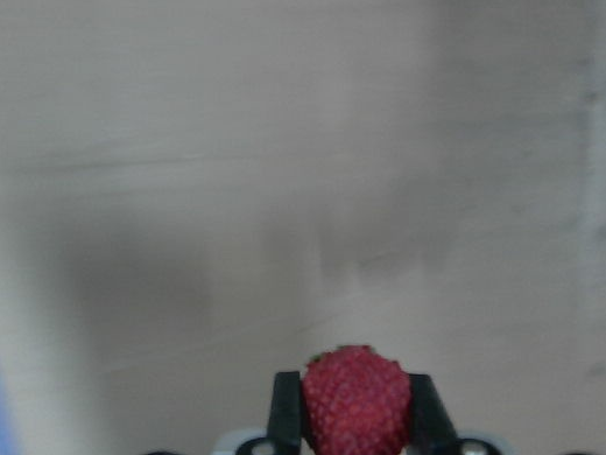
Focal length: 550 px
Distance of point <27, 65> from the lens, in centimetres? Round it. 16 centimetres
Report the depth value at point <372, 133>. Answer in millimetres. 177 millimetres
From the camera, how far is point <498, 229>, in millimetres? 189 millimetres
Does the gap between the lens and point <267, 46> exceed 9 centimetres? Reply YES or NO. YES
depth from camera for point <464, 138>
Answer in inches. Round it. 7 inches
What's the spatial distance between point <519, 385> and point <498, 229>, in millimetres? 65 millimetres
